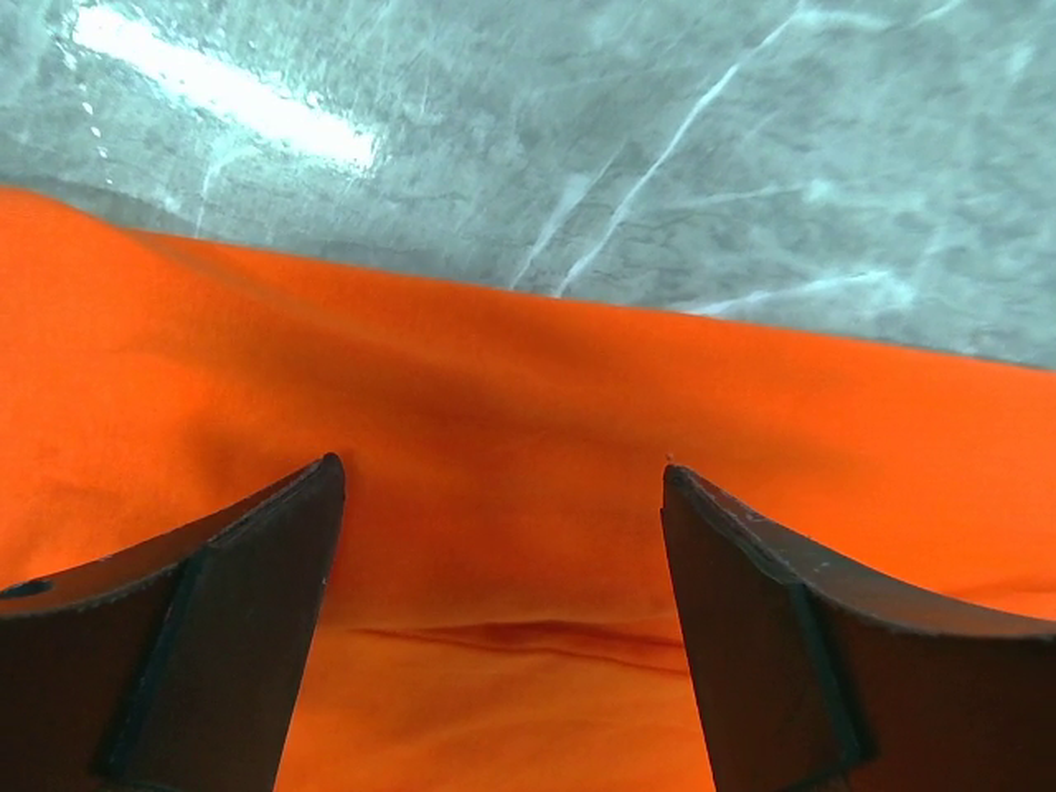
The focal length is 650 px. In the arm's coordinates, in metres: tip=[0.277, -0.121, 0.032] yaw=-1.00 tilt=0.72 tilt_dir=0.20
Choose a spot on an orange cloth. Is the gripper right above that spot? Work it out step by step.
Orange cloth: at (497, 652)
Where the gripper would land: (479, 451)
Error right in the image ≈ 0.006 m
Error up in the image ≈ -0.062 m
Image right, in the arm's axes = (cos(yaw), sin(yaw)) = (cos(-1.00), sin(-1.00)) = (0.540, -0.841)
Image up, in the arm's axes = (-sin(yaw), cos(yaw)) = (0.841, 0.540)
Move = error right × image right + error up × image up = 0.006 × (0.540, -0.841) + (-0.062) × (0.841, 0.540) = (-0.049, -0.039) m
Goal = tip + move = (0.277, -0.121) + (-0.049, -0.039) = (0.228, -0.160) m
Length of the move = √((-0.049)² + (-0.039)²) = 0.063 m
Lined up (within 0.02 m)? 0.063 ≥ 0.02, so no
